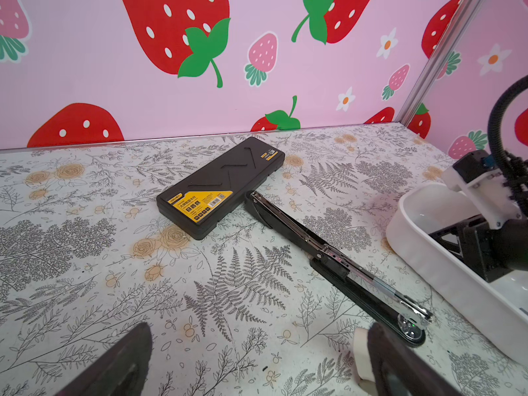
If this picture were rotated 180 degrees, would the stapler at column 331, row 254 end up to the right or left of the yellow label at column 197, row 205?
Left

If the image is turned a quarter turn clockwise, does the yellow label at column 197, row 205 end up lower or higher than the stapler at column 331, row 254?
Higher

